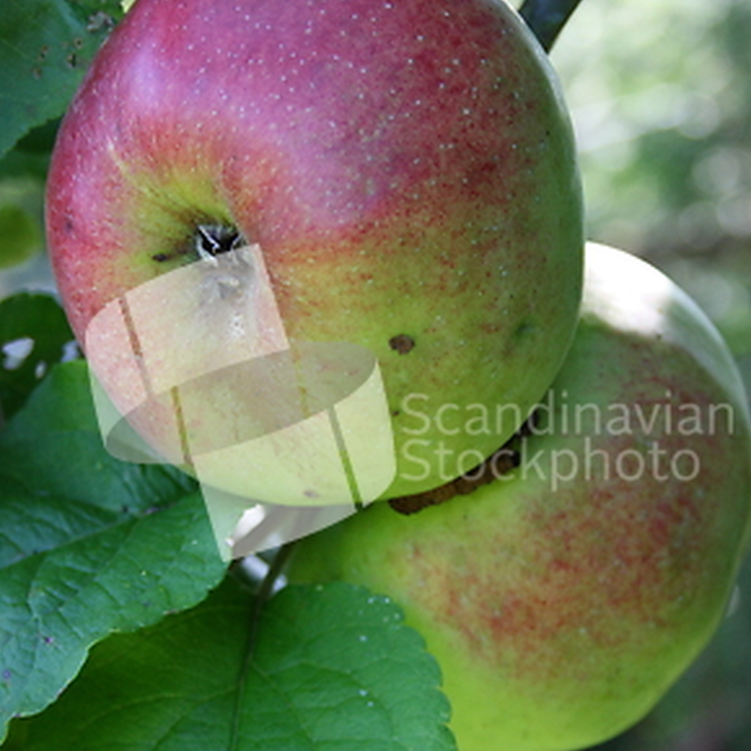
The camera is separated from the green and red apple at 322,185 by 236 mm.
